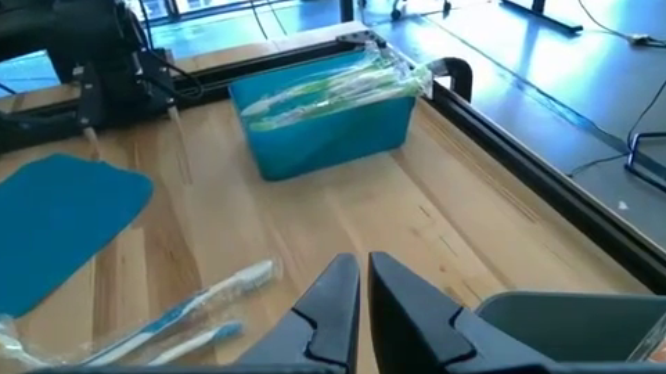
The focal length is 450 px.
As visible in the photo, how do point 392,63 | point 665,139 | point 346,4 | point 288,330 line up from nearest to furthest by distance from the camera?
point 288,330, point 392,63, point 665,139, point 346,4

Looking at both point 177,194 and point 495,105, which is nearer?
point 177,194

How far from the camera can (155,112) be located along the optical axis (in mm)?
589

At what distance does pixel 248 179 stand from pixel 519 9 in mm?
3210

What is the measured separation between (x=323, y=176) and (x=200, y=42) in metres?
2.832

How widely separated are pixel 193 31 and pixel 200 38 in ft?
0.592

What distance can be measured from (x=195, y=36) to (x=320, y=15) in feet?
2.886

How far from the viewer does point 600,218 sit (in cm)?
38.3

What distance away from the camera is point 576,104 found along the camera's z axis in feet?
7.031

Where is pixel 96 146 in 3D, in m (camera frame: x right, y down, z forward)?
(-0.293, -0.050, 0.548)

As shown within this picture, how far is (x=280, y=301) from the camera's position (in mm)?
355

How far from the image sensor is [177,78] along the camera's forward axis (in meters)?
0.643

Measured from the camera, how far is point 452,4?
3.252 meters

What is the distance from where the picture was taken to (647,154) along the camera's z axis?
177.6cm

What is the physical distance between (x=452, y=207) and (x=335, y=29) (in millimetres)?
463

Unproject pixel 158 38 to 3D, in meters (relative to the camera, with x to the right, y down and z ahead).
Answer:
(-1.214, -1.034, 3.098)

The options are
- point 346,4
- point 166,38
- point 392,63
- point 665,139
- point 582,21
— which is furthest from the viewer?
point 166,38

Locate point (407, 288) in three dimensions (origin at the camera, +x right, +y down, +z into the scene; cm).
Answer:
(1.4, 1.9, 8.3)

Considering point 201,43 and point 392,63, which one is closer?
point 392,63

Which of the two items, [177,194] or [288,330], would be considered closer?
[288,330]

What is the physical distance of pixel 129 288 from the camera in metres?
0.372

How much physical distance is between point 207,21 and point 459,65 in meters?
3.110

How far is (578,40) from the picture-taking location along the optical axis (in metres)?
2.674
